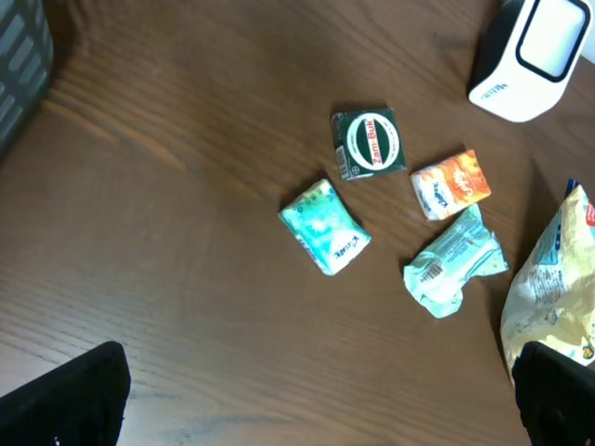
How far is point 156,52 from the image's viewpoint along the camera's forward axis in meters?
0.359

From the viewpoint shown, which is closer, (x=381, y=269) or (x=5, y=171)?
(x=5, y=171)

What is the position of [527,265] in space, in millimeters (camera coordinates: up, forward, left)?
(-48, 436, -258)

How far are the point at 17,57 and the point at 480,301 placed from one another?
0.462 meters

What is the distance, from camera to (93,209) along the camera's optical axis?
333 mm

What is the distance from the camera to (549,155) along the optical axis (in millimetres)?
492

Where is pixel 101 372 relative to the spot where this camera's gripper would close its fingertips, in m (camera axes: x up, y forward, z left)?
(0.002, -0.009, 0.045)

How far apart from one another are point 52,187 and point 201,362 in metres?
0.186

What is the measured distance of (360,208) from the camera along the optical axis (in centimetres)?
40.4

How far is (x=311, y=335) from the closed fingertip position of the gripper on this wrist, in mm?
292

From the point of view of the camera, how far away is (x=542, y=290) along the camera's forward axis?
0.408 metres

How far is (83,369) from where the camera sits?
0.263 feet

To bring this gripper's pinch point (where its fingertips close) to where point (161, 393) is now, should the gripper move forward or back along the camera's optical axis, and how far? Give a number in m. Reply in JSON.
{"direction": "forward", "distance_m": 0.241}

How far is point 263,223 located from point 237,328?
0.097 metres

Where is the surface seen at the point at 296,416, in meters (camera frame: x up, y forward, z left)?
(-0.178, 0.367, 0.000)

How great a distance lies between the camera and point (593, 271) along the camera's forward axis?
14.36 inches

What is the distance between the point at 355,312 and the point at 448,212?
0.138 metres

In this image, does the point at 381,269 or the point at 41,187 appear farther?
the point at 381,269

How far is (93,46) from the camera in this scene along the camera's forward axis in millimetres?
344

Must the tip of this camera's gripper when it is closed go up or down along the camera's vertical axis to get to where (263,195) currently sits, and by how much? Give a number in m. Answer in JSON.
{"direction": "up", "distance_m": 0.060}

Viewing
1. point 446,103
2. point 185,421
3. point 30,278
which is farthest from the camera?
point 446,103

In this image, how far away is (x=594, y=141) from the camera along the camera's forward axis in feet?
1.708

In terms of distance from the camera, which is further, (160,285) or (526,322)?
(526,322)

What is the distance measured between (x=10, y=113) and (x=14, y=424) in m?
0.297

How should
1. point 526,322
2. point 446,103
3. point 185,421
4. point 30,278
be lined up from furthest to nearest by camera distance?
1. point 446,103
2. point 526,322
3. point 185,421
4. point 30,278

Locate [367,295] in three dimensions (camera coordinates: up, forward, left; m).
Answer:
(-0.072, 0.398, -0.070)

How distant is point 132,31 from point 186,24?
0.047 m
